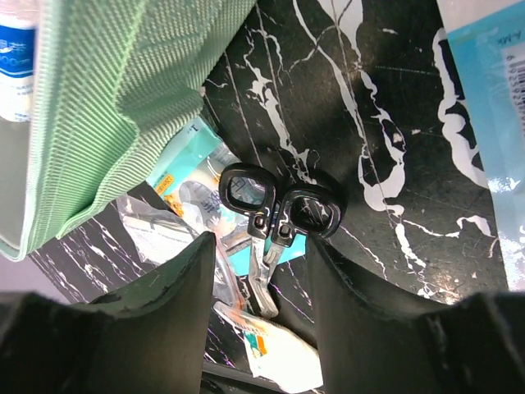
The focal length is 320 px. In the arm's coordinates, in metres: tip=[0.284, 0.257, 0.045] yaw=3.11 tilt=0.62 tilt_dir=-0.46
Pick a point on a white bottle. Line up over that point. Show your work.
White bottle: pixel (17, 57)
Spot straight below the gripper: (285, 217)
Offset right in the picture ~ -0.157 m
Offset up in the picture ~ 0.066 m
Picture right, in the arm's axes = (cos(yaw), sin(yaw)) = (cos(3.11), sin(3.11)) = (-1.000, 0.032)
Picture up, in the arm's axes = (-sin(yaw), cos(yaw)) = (-0.032, -1.000)
Move = offset right * picture right + offset up * picture up = -0.157 * (-1.000, 0.032) + 0.066 * (-0.032, -1.000) = (0.155, -0.071) m
Target = tip + move = (0.284, 0.257) + (0.155, -0.071) = (0.439, 0.186) m
Length of the move = sqrt(0.155**2 + (-0.071)**2) = 0.170 m
Lined up before moving (within 0.02 m)? 0.170 >= 0.02, so no
